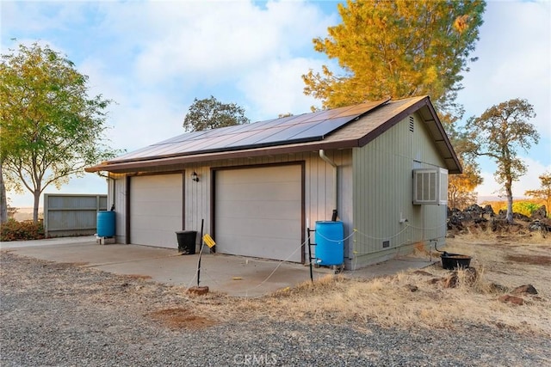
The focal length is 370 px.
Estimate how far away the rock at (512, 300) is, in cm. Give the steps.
Opposite edges: (498, 297), (524, 302)
Actual span ≈ 33.0 cm
Span in the image = √((524 - 498)² + (302 - 297)²) = 26 px
Distance = focal length × actual span / span in the image = 370 × 33.0 / 26 = 469.6 cm
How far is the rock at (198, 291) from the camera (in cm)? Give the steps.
Opposite edges: (187, 290), (208, 290)
Actual span ≈ 29.6 cm
Span in the image = 208 - 187 = 21 px
Distance = focal length × actual span / span in the image = 370 × 29.6 / 21 = 521.5 cm
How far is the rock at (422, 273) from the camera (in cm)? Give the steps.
Opposite edges: (413, 272), (432, 274)
Actual span ≈ 33.4 cm
Span in the image = √((432 - 413)² + (274 - 272)²) = 19 px
Distance = focal length × actual span / span in the image = 370 × 33.4 / 19 = 650.4 cm
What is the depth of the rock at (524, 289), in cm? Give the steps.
Opposite edges: (511, 291), (537, 292)
Actual span ≈ 36.5 cm
Span in the image = √((537 - 511)² + (292 - 291)²) = 26 px
Distance = focal length × actual span / span in the image = 370 × 36.5 / 26 = 519.4 cm
